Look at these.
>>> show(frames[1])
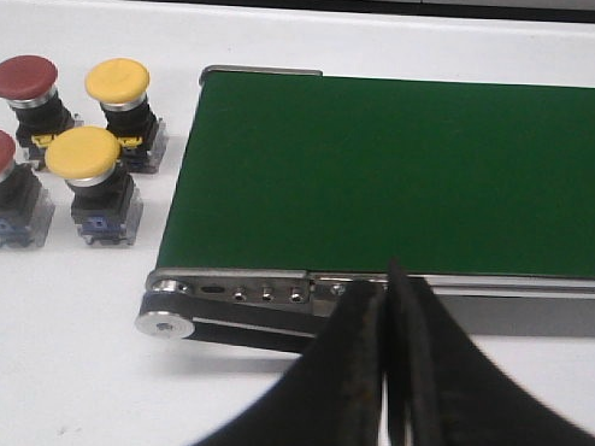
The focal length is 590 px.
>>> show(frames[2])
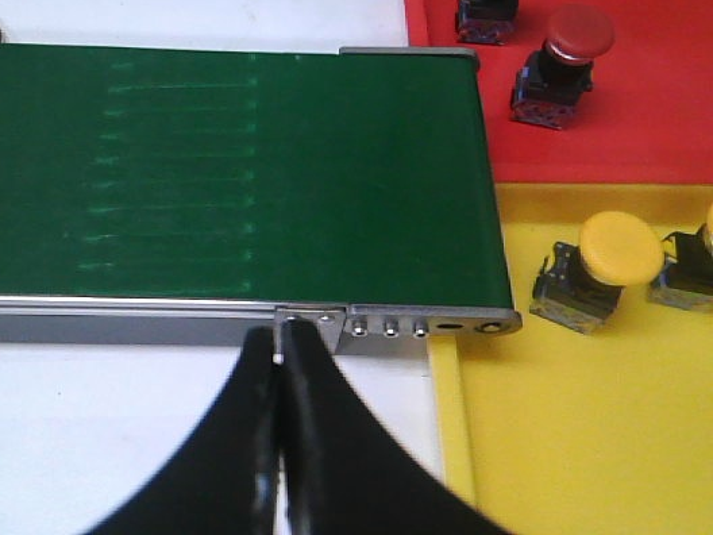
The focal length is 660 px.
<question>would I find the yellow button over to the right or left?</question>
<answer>right</answer>
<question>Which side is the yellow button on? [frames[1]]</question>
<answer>left</answer>
